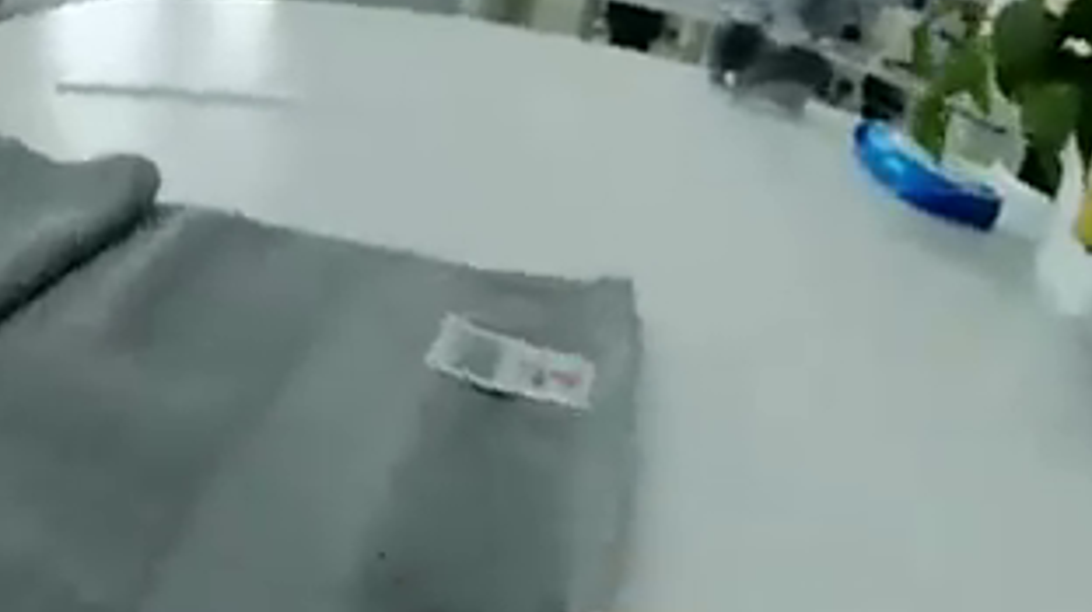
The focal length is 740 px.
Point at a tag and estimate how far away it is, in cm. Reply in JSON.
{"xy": [467, 354], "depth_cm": 19.8}
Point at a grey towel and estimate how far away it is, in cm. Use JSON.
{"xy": [71, 498], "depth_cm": 13.2}
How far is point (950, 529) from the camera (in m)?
0.200
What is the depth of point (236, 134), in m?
0.374
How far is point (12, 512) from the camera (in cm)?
12.5
